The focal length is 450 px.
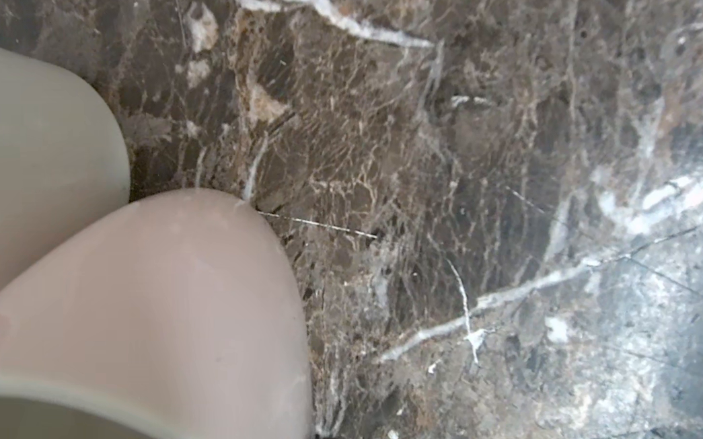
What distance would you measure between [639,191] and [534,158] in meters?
0.033

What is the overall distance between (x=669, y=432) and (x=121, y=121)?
0.220m

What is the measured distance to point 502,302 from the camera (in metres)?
0.164

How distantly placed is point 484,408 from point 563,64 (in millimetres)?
112

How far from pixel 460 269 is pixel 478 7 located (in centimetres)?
8.2

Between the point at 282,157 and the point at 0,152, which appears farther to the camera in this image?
the point at 282,157

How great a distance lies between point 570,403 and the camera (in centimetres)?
16.7

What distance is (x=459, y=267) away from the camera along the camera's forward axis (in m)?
0.164

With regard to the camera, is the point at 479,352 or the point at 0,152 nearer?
the point at 0,152

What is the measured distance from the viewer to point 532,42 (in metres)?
0.153

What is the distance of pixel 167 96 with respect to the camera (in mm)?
166

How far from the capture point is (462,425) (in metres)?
0.171

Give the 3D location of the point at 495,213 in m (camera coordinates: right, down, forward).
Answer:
(0.048, -0.002, 0.161)

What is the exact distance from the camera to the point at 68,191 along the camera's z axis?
0.433 feet

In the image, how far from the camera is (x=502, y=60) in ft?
0.508

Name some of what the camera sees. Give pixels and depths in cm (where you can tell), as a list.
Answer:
- marble table (564, 154): 15.7 cm
- pink mug (143, 305)

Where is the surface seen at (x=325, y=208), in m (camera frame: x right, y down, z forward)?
(-0.010, -0.004, 0.166)
